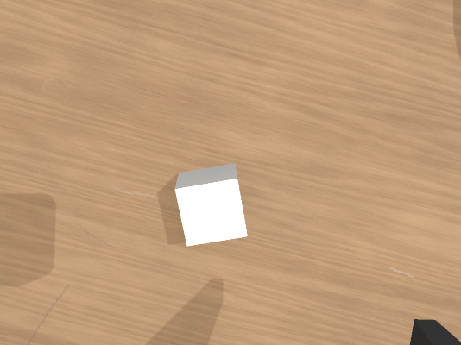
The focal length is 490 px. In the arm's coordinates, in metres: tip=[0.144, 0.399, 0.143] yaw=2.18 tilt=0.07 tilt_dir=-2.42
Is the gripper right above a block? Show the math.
Block: at (211, 204)
Going straight down, the gripper lands at: (206, 202)
Gap right in the picture: about 0.002 m
Gap up in the picture: about 0.000 m
Picture right, in the arm's axes = (cos(yaw), sin(yaw)) = (cos(2.18), sin(2.18)) = (-0.572, 0.820)
Picture up, in the arm's axes = (-sin(yaw), cos(yaw)) = (-0.820, -0.572)
Move = gap right * picture right + gap up * picture up = 0.002 * (-0.572, 0.820) + 0.000 * (-0.820, -0.572) = (-0.001, 0.002) m
Goal = tip + move = (0.144, 0.399) + (-0.001, 0.002) = (0.143, 0.401) m
Length of the move = sqrt((-0.001)^2 + 0.002^2) = 0.002 m
Lined up (within 0.02 m)? 0.002 < 0.02, so yes
